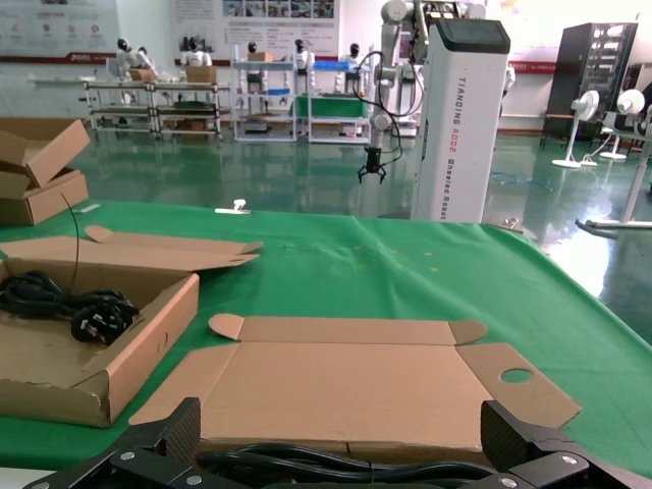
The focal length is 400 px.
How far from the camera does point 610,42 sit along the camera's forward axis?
4541 millimetres

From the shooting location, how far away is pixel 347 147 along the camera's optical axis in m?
5.090

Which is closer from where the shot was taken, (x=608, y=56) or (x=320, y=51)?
(x=608, y=56)

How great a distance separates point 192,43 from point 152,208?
5.839 metres

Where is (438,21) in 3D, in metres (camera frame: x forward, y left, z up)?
(1.450, -0.405, 0.823)

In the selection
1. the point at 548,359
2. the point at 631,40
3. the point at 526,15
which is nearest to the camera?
the point at 548,359

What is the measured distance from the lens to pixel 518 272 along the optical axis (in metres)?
0.589

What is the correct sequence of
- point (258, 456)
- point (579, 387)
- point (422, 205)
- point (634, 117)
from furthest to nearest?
point (634, 117)
point (422, 205)
point (579, 387)
point (258, 456)

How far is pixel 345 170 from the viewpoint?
4142 mm

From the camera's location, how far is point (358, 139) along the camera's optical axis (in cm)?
517.1

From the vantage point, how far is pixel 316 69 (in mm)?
4940

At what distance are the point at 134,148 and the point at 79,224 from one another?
4753 mm

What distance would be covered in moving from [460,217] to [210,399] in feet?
4.826

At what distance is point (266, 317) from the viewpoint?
468mm

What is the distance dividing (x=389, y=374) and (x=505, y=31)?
154.1cm

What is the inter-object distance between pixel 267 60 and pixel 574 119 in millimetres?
3641

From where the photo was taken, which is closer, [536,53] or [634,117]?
[634,117]

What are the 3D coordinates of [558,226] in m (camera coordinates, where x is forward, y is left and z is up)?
(2.801, -1.632, 0.138)

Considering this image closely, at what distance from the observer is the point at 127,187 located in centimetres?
343.4

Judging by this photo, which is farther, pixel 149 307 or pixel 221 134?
pixel 221 134

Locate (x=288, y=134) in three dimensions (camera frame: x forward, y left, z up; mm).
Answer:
(5273, 516, 1470)

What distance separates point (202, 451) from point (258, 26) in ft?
20.446

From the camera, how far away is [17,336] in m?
0.418
